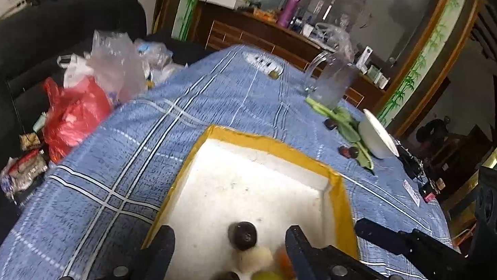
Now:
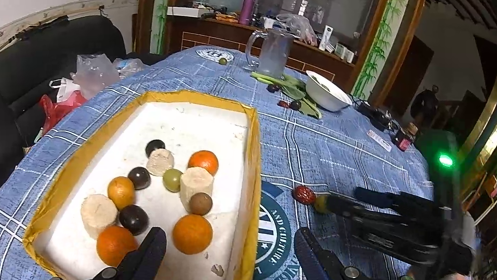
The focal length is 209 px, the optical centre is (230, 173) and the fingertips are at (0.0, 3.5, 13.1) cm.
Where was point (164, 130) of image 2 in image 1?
[236, 191]
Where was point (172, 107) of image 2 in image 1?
[242, 153]
